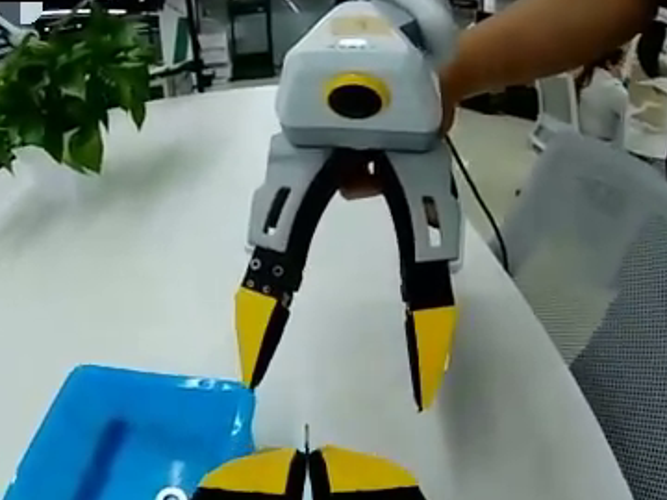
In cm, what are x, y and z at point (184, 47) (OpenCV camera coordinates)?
(-72.8, -103.7, 168.4)

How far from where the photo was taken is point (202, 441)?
0.215 meters

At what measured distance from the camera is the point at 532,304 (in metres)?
0.385

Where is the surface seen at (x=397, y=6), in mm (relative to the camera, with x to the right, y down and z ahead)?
(31, -112, 154)

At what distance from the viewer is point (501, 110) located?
4.488 m

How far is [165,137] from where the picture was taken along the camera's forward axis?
3.062 ft

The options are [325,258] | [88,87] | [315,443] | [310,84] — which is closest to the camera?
[310,84]

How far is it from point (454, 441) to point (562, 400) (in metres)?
0.096

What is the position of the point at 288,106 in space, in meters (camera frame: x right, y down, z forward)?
(-0.020, -0.065, 0.168)

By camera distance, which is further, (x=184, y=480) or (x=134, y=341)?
(x=134, y=341)

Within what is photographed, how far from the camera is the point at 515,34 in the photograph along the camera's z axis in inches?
9.53

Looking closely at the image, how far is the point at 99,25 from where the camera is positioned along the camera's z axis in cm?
49.4

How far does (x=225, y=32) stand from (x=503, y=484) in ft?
21.259

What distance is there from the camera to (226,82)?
18.286ft

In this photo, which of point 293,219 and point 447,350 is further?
point 293,219

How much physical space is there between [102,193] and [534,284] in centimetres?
68.2

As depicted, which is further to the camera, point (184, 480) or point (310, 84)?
point (184, 480)

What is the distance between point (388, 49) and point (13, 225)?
692 mm

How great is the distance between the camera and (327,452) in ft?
0.337

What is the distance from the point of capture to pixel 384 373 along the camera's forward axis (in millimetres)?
275

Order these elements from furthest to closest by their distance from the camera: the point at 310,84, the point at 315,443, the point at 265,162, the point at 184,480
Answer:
the point at 265,162, the point at 315,443, the point at 184,480, the point at 310,84

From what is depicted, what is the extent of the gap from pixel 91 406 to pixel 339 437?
16.3 cm

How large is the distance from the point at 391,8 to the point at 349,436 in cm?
24.1
